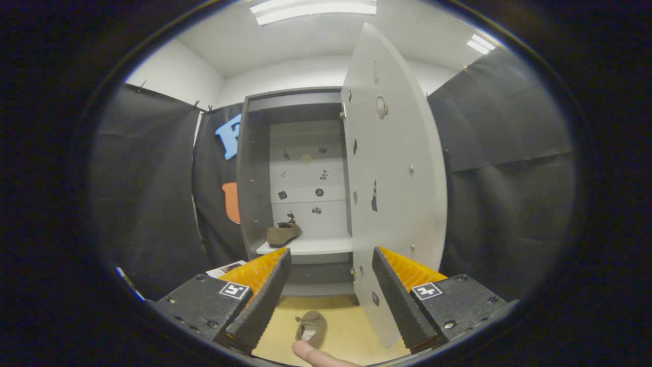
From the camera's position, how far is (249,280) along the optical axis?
79 mm

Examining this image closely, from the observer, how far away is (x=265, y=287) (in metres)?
0.075

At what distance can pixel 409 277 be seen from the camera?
0.264 ft

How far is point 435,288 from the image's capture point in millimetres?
55

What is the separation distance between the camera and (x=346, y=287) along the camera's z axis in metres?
0.294

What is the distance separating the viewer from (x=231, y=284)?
61mm

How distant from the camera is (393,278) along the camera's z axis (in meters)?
0.084

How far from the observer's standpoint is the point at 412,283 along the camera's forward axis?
0.073 metres
